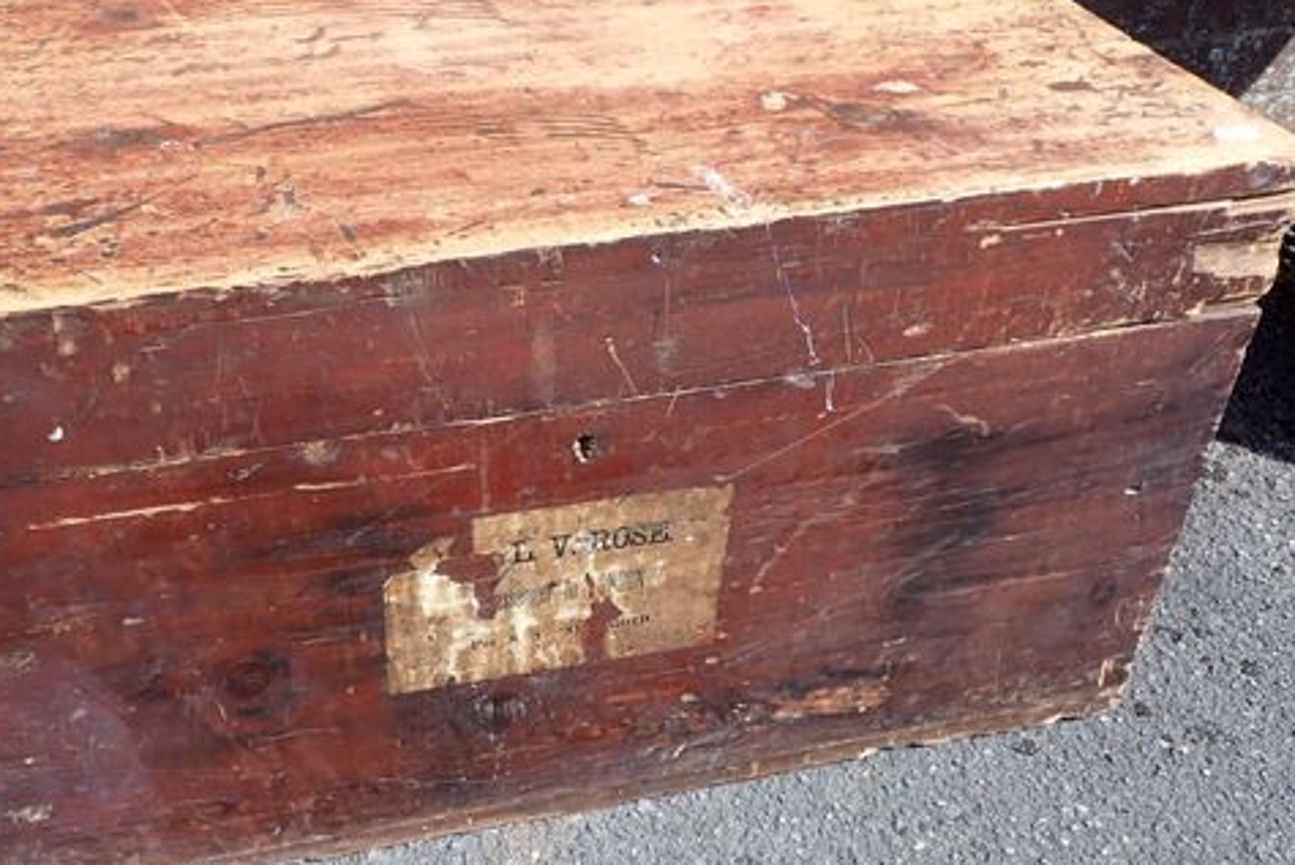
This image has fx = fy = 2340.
depth reading for the paper label (metres) = 1.37
depth reading for the point at 489,424 (metres) = 1.29
depth reading for the point at 1116,631 (metres) = 1.50
depth reading for the point at 592,648 (metres) = 1.40
depth reading for the point at 339,42 (metres) = 1.45
the paper label @ 560,588 to the point at 592,648 straight line (metres) = 0.06
range the point at 1116,631 to the point at 339,42 (metres) = 0.62
